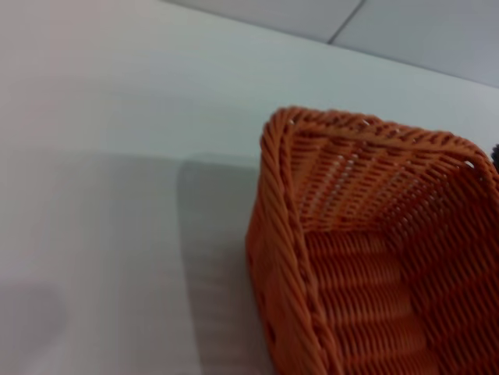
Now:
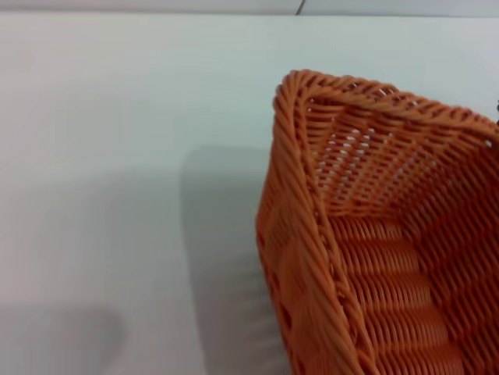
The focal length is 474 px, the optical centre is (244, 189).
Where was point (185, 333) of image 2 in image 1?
[189, 298]
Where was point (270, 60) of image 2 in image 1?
[298, 77]
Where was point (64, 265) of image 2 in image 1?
[88, 212]
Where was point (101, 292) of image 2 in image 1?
[119, 244]
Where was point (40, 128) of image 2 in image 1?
[84, 87]
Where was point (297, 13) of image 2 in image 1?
[329, 42]
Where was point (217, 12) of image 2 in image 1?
[257, 25]
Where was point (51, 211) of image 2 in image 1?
[83, 162]
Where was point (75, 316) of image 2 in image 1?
[91, 259]
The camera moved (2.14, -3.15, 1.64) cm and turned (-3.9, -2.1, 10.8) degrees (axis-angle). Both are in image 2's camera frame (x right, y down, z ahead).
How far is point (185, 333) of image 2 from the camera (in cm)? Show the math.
In image 1: (189, 298)
Lens distortion: small
Without the rotation = (189, 298) rotated by (3.9, 2.1, -10.8) degrees = (225, 271)
Disparity in y = 271 - 333 = -62 px
Pixels from centre = 271 - 189 = 82 px
Depth = (focal length * move down - pixels from centre * move ahead) / disparity = (474 * (-3.15) - 82 * 1.64) / (-62) = (-1493.1 - 134.48) / (-62) = -1627.58 / (-62) = 26.3 cm
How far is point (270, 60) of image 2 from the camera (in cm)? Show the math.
In image 1: (298, 77)
Lens distortion: small
Without the rotation = (298, 77) rotated by (3.9, 2.1, -10.8) degrees = (291, 32)
Disparity in y = 32 - 60 = -28 px
Pixels from centre = 32 - 189 = -157 px
Depth = (focal length * move down - pixels from centre * move ahead) / disparity = (474 * (-3.15) - (-157) * 1.64) / (-28) = (-1493.1 - (-257.48)) / (-28) = -1235.62 / (-28) = 44.1 cm
